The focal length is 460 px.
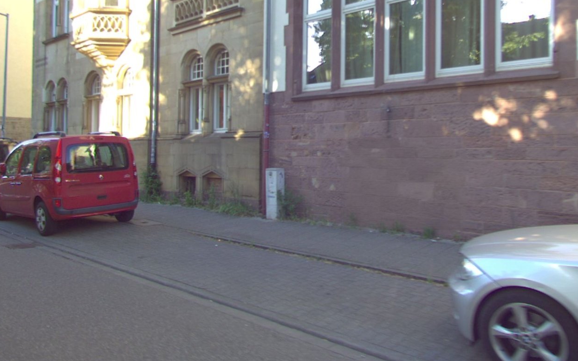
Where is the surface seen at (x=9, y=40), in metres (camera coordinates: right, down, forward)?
(-14.21, -6.94, 23.14)

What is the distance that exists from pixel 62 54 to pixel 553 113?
51.3 ft

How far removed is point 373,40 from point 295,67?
71.7 inches

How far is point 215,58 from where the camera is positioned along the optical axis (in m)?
11.4

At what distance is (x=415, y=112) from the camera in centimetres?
764

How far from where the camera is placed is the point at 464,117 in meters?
7.06

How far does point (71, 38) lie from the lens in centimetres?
1561

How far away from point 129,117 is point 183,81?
3.29m

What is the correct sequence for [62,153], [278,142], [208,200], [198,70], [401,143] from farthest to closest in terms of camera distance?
[198,70] → [208,200] → [278,142] → [62,153] → [401,143]

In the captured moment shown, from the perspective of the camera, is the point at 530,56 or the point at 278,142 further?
the point at 278,142

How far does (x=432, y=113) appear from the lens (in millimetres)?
7420

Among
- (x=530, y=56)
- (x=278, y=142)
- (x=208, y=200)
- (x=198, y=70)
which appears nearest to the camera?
(x=530, y=56)

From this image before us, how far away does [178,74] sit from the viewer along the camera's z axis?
39.3ft

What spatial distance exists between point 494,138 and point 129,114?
433 inches

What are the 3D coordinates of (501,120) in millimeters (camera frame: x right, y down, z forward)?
(3115, -856, 6725)

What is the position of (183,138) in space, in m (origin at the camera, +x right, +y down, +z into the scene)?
(-2.72, -1.06, 11.94)

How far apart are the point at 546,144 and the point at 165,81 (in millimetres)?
9442

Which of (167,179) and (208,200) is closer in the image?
(208,200)

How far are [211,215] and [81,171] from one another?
2884mm

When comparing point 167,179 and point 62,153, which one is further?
point 167,179

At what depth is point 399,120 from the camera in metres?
7.83

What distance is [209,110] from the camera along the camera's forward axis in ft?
37.5

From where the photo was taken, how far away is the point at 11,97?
924 inches
